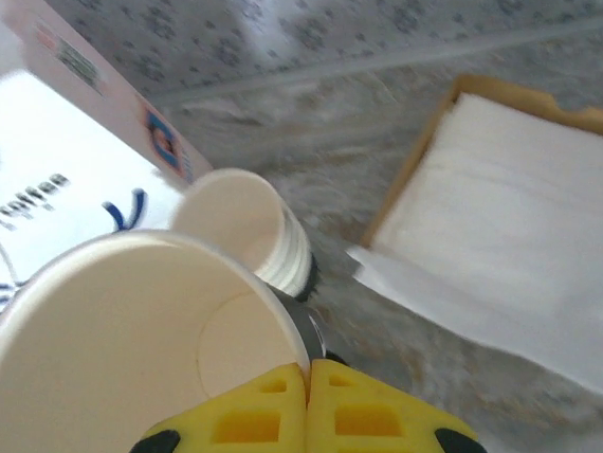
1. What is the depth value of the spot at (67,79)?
about 9.9 inches
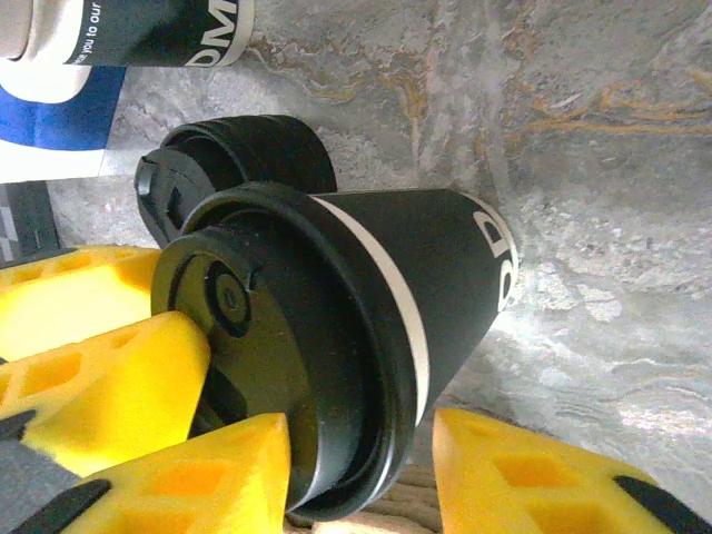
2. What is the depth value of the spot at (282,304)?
about 3.4 inches
